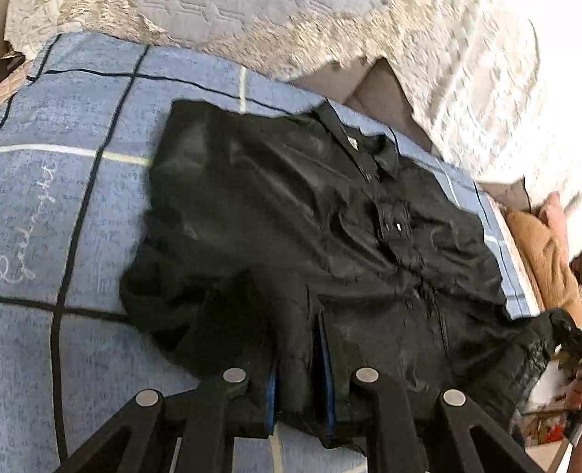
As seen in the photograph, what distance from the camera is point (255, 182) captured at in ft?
0.87

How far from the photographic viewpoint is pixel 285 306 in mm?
103

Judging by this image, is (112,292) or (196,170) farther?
(196,170)

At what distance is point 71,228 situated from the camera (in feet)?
0.61

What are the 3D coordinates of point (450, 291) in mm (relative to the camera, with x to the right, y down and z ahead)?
(239, 82, 377)

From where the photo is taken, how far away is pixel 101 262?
0.622 ft

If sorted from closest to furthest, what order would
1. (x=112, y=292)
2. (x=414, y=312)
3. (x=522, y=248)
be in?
(x=112, y=292) < (x=414, y=312) < (x=522, y=248)

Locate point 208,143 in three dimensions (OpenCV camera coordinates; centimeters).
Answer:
(-8.0, -8.9, 25.7)

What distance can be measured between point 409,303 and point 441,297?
3.16 inches

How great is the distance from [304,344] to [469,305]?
1.379ft

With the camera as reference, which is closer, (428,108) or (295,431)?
(295,431)

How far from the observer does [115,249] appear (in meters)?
0.20

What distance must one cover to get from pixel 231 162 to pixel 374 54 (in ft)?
1.27

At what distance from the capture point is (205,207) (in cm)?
23.7

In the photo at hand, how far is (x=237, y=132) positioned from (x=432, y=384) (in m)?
0.36

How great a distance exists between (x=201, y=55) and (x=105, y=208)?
301 mm

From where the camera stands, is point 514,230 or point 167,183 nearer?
point 167,183

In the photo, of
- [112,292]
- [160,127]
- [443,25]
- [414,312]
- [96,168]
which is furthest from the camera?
[443,25]

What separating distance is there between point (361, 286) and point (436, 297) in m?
0.17

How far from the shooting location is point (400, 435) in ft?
0.16

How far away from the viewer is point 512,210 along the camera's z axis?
80.6 cm

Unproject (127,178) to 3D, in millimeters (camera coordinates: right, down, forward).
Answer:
(-155, -56, 235)

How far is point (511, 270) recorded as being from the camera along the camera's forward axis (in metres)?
0.58
